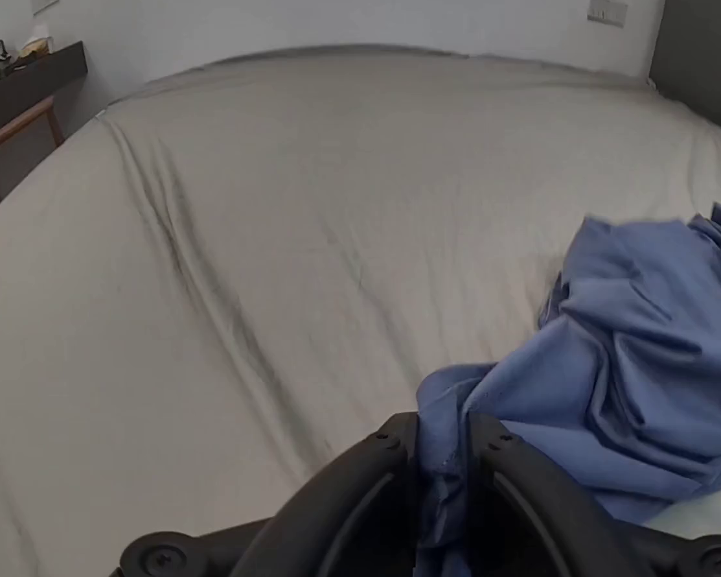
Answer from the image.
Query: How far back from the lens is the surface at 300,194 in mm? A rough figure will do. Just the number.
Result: 431
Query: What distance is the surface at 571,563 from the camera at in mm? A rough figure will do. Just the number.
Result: 42
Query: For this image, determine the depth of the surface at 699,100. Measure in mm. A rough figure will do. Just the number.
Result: 758
